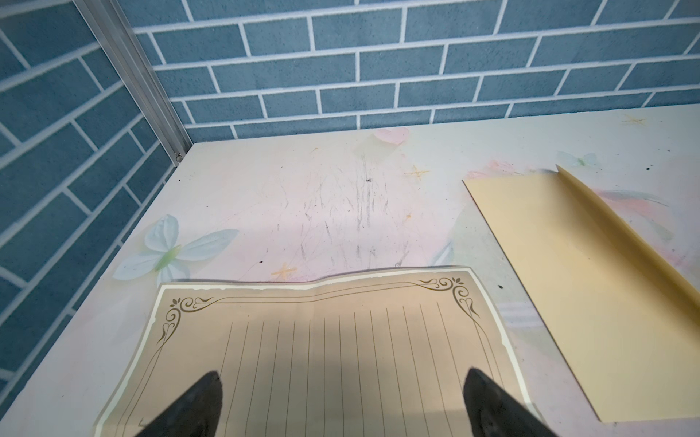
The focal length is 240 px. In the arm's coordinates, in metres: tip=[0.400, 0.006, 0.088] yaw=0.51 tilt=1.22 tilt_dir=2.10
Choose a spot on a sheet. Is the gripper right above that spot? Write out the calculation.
Sheet: pixel (341, 355)
Where the gripper would land: (345, 421)
Gap right in the image ≈ -0.002 m
Gap up in the image ≈ 0.037 m
Image right, in the arm's axes = (cos(yaw), sin(yaw)) = (cos(0.51), sin(0.51)) = (0.873, 0.488)
Image up, in the arm's axes = (-sin(yaw), cos(yaw)) = (-0.488, 0.873)
Move = gap right × image right + gap up × image up = -0.002 × (0.873, 0.488) + 0.037 × (-0.488, 0.873) = (-0.020, 0.031) m
Target = tip + move = (0.400, 0.006) + (-0.020, 0.031) = (0.380, 0.037) m
Distance to move = √((-0.020)² + 0.031²) = 0.037 m
Lined up (within 0.02 m)? 0.037 ≥ 0.02, so no
